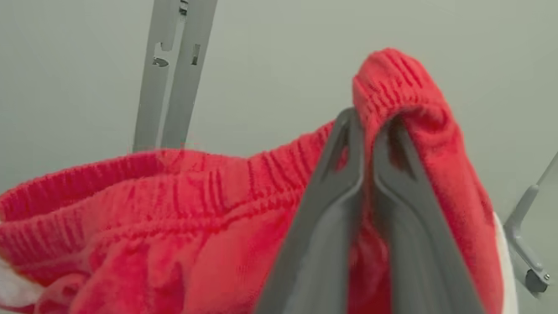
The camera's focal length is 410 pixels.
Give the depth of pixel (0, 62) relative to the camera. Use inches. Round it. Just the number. 21
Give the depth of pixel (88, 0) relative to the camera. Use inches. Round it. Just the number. 21
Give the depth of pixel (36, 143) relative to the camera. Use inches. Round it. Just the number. 25
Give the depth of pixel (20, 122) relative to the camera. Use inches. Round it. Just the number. 23
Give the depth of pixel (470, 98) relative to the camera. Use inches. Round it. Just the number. 33
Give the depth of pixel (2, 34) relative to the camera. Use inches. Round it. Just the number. 20
